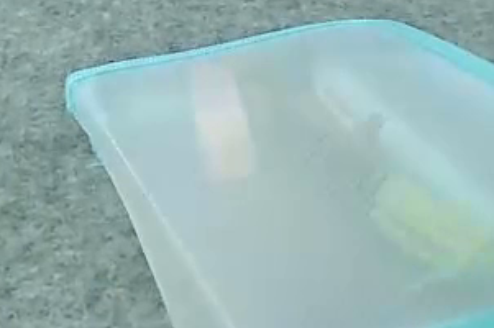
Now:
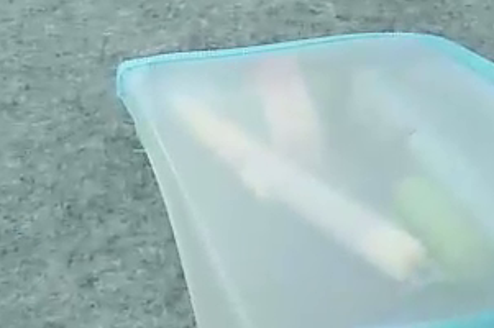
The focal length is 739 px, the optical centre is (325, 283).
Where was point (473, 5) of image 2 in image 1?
out of view
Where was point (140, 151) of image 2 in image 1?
[49, 153]
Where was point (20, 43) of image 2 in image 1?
out of view
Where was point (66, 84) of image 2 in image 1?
out of view
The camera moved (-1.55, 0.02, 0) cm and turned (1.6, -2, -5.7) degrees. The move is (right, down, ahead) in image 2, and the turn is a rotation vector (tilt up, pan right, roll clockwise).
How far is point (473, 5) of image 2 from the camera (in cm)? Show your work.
Same point in image 1: out of view, so can't triangulate
Depth ~ 27.8 cm
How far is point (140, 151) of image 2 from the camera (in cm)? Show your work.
Same point in image 1: (49, 153)
Lens distortion: small
Corrected for the turn = (49, 153) rotated by (-1.6, 2, 5.7) degrees = (92, 151)
Shift in x = 92 - 140 = -48 px
Pixels from centre = 92 - 325 = -233 px
Depth = (focal length * move right - pixels from centre * move ahead) / shift = (739 * (-1.55) - (-233) * 0) / (-48) = (-1145.45 - 0) / (-48) = -1145.45 / (-48) = 23.9 cm
